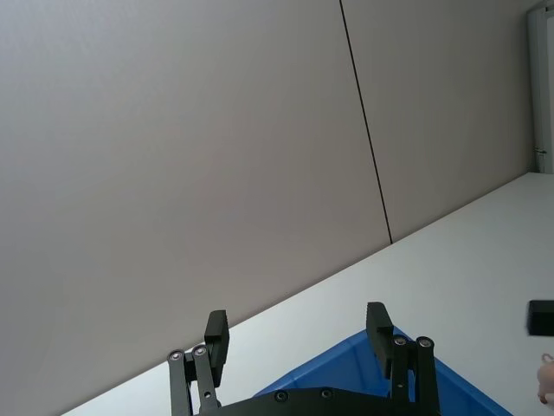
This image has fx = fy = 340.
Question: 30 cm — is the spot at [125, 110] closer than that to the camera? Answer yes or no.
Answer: No

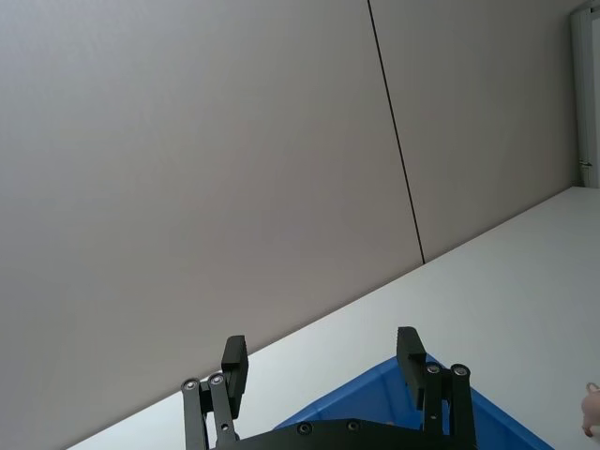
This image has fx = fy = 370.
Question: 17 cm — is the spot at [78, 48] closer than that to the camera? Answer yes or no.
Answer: No

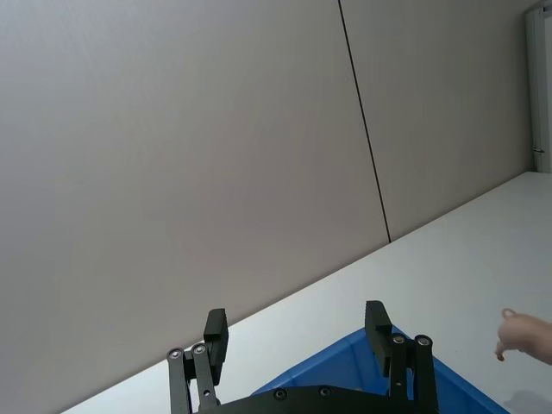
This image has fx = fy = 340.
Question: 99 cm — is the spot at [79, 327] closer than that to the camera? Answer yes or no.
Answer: Yes

